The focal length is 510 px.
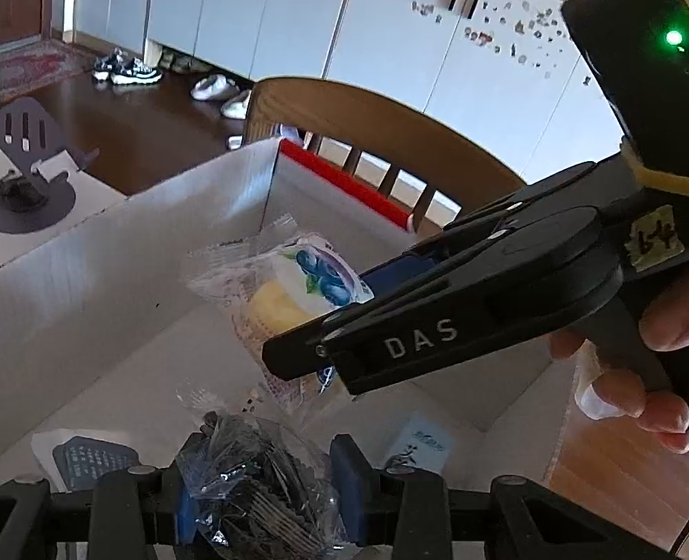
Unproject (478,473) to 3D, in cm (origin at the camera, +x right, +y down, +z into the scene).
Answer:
(7.8, 10.6, 26.7)

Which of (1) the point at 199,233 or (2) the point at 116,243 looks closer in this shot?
(2) the point at 116,243

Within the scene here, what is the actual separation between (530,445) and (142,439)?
0.197 metres

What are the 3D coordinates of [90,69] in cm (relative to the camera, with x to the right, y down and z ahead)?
(-124.5, -110.9, 223.5)

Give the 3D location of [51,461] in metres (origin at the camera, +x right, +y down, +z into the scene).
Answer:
(-0.113, 0.070, 0.167)

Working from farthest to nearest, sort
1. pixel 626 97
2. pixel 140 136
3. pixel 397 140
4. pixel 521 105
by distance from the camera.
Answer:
pixel 140 136, pixel 521 105, pixel 397 140, pixel 626 97

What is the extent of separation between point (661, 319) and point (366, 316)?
0.087 meters

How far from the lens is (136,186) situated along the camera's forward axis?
1.649 meters

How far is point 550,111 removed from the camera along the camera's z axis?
1.561 meters

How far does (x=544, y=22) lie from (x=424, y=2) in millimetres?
416

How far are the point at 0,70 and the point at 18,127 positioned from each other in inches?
97.76

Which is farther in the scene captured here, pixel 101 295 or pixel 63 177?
pixel 63 177

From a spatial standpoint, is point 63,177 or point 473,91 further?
point 473,91

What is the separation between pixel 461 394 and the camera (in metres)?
0.318

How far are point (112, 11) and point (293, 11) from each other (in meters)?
1.127

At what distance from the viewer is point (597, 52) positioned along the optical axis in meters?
0.099

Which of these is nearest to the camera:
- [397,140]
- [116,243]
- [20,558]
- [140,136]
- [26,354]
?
[20,558]

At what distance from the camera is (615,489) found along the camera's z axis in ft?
4.352

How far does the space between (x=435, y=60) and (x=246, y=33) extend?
2.706 feet

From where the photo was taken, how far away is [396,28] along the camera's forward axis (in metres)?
1.674

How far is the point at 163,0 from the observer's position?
2056 mm

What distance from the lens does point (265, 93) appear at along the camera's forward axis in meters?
0.625

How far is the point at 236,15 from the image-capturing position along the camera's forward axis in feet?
6.358
